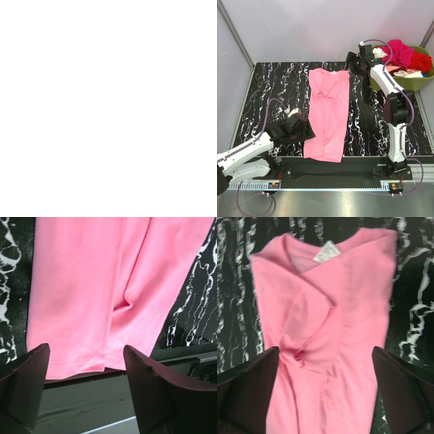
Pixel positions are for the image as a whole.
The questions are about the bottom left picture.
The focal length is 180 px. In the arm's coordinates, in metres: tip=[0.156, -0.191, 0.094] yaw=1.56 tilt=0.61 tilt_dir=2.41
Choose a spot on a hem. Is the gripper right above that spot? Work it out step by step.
Hem: pixel (79, 366)
Where the gripper would land: (61, 319)
Offset right in the picture: about 0.021 m
Offset up in the picture: about -0.069 m
Picture right, in the arm's axes = (cos(yaw), sin(yaw)) = (cos(1.56), sin(1.56)) = (0.011, 1.000)
Picture up, in the arm's axes = (-sin(yaw), cos(yaw)) = (-1.000, 0.011)
Move = offset right * picture right + offset up * picture up = 0.021 * (0.011, 1.000) + (-0.069) * (-1.000, 0.011) = (0.069, 0.020) m
Target = tip + move = (0.156, -0.191) + (0.069, 0.020) = (0.225, -0.171) m
Length of the move = sqrt(0.069^2 + 0.020^2) = 0.072 m
Lined up (within 0.02 m)? 0.072 >= 0.02, so no
